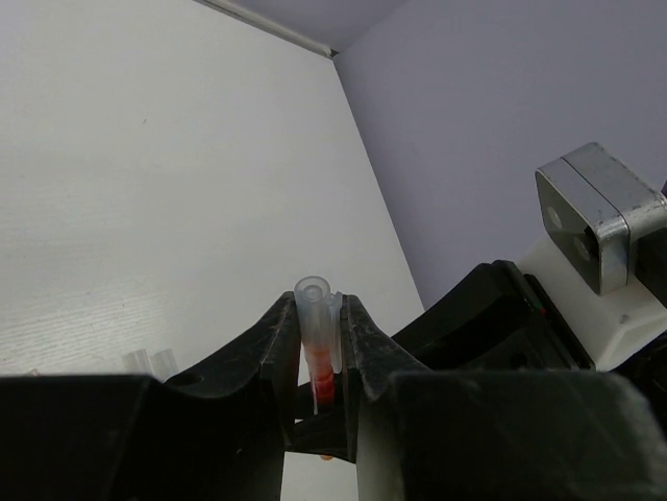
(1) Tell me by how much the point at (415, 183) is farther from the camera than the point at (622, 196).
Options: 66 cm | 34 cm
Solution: 66 cm
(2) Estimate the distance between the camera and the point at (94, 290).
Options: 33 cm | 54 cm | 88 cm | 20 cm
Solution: 33 cm
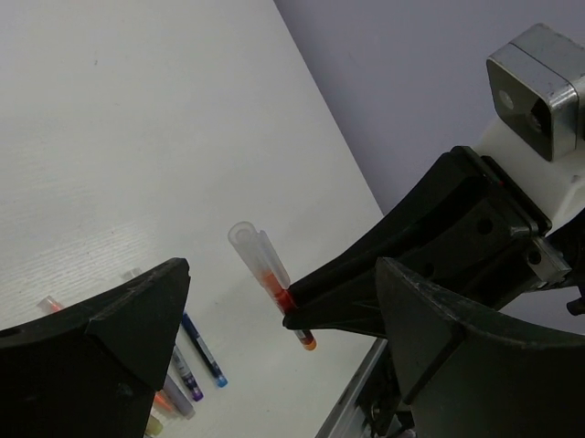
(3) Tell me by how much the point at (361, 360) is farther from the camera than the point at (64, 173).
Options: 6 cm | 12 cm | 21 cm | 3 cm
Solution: 21 cm
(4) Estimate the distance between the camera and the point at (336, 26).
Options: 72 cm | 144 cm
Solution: 72 cm
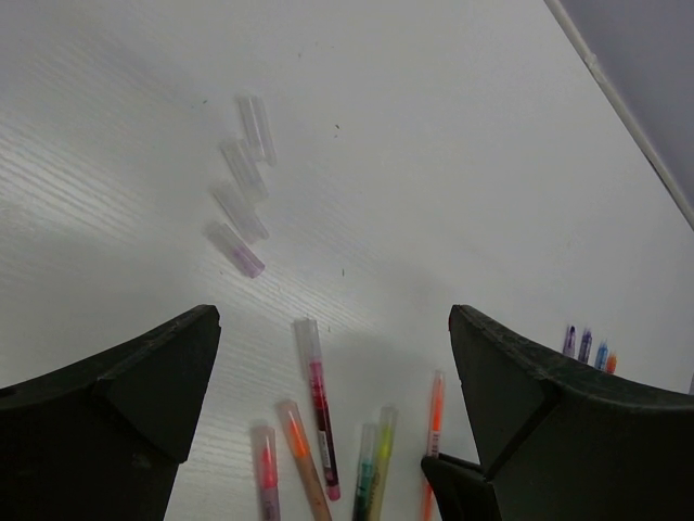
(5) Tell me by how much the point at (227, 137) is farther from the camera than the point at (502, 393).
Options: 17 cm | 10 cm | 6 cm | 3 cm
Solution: 17 cm
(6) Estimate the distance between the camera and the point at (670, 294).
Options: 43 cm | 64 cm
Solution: 64 cm
